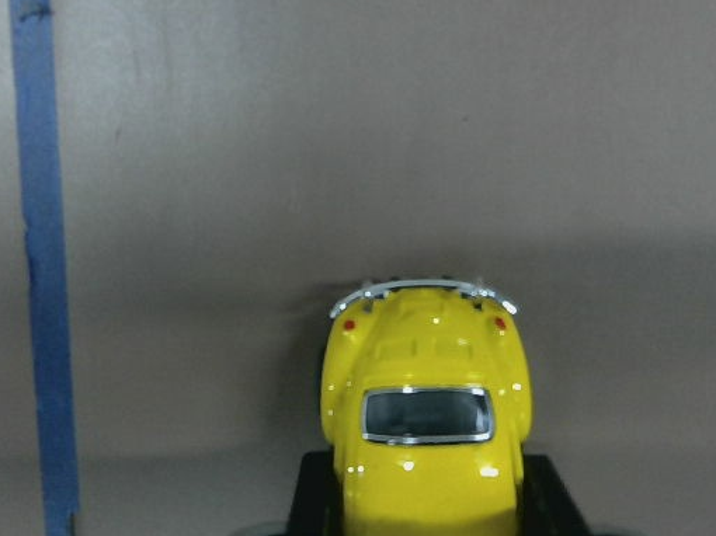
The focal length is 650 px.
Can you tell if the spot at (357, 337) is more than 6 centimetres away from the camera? Yes
